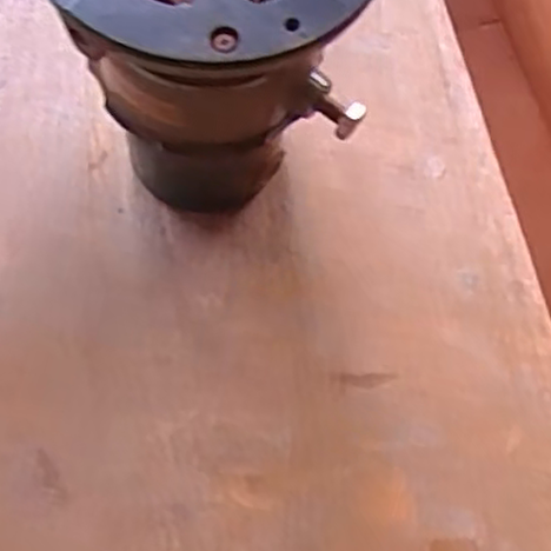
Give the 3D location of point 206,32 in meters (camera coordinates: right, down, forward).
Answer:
(-0.026, -0.091, 0.325)

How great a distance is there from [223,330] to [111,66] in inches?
7.39

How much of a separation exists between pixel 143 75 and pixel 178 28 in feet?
0.224

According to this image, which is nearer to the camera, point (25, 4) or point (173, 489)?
point (173, 489)

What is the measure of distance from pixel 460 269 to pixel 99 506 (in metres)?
0.252

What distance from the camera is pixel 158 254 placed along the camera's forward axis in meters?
0.540

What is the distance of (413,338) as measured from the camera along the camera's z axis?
1.748ft

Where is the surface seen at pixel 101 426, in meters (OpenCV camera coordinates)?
(-0.097, 0.084, 0.503)

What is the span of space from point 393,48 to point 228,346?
0.238 m

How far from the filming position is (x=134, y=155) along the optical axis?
0.547m

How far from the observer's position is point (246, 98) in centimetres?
40.0

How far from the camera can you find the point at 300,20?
32.8 centimetres

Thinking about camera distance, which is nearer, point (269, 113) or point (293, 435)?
point (269, 113)

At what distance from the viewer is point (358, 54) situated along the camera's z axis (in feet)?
1.934

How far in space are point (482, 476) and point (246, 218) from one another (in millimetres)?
203

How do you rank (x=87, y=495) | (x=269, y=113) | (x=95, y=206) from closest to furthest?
(x=269, y=113), (x=87, y=495), (x=95, y=206)

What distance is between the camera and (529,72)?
0.728 meters

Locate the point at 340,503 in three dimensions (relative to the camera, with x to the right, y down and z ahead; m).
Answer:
(0.036, 0.125, 0.502)

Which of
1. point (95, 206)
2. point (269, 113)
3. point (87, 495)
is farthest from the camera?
point (95, 206)

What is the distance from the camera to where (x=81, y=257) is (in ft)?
1.754

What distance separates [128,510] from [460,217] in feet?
0.875

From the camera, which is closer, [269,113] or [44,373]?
[269,113]

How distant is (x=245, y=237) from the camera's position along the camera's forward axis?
1.788ft
